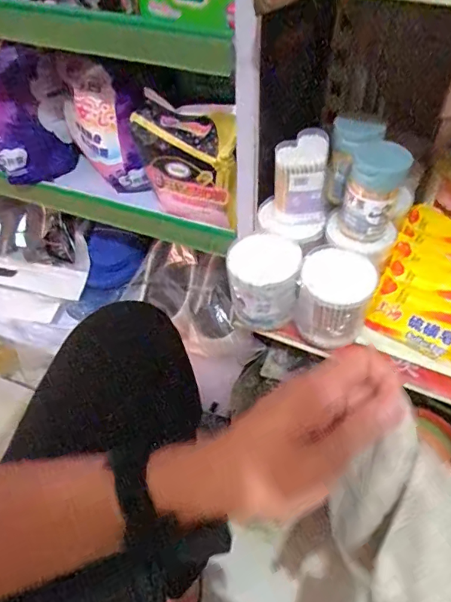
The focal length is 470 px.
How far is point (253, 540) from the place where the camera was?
2.611 feet

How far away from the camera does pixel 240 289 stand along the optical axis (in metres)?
0.446

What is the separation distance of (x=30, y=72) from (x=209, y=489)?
541 millimetres

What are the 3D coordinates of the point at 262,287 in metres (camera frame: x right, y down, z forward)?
(0.034, -0.013, 0.435)

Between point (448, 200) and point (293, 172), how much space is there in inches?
8.97

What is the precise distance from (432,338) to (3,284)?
2.352 feet

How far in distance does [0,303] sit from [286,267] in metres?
0.671

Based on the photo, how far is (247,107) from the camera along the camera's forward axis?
1.512 ft

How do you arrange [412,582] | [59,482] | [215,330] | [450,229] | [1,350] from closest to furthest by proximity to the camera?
1. [412,582]
2. [59,482]
3. [450,229]
4. [215,330]
5. [1,350]

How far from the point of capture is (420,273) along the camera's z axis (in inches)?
19.42

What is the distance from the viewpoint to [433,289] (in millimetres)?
479

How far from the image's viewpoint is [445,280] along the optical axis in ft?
1.601

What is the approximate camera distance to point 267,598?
761mm

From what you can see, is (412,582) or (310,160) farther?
(310,160)

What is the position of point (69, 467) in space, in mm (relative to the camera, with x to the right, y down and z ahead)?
(-106, 113, 317)

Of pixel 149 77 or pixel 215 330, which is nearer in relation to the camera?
pixel 149 77

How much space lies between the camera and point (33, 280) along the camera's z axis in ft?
2.664

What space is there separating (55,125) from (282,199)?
393 millimetres

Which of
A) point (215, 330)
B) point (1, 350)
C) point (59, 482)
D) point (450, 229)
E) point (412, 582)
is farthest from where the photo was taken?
point (1, 350)

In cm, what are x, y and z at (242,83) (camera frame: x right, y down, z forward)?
(1.6, -20.7, 44.6)

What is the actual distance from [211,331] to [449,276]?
1.206 ft

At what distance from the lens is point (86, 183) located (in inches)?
29.62

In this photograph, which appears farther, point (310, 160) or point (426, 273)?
point (426, 273)
